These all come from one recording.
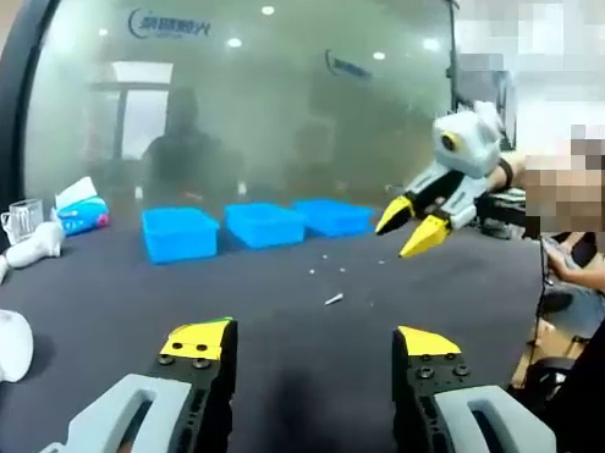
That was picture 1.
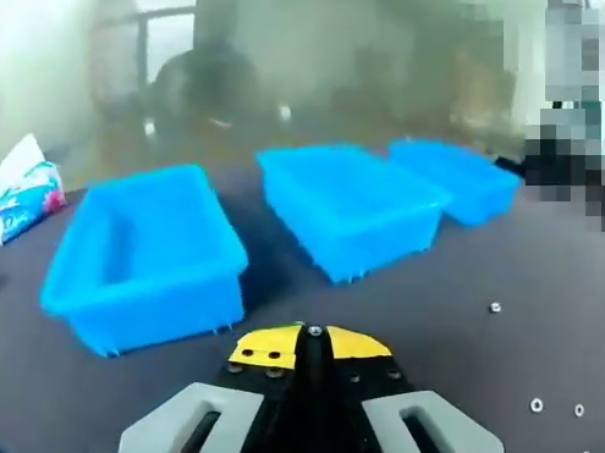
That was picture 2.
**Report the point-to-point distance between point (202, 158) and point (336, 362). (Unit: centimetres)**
39.1 centimetres

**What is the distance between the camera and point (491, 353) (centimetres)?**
11.8 centimetres

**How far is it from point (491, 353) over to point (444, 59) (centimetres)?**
64.4 centimetres

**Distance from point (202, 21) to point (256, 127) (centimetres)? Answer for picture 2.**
20.4 centimetres

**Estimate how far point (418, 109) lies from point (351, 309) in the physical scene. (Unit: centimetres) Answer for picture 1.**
115.4 centimetres

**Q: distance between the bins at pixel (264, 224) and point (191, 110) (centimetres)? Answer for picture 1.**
39.9 centimetres

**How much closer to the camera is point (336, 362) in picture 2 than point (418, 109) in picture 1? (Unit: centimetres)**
99.4 centimetres

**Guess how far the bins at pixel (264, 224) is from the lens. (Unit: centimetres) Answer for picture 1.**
44.3 centimetres

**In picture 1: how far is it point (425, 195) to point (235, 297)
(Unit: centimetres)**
26.1 centimetres

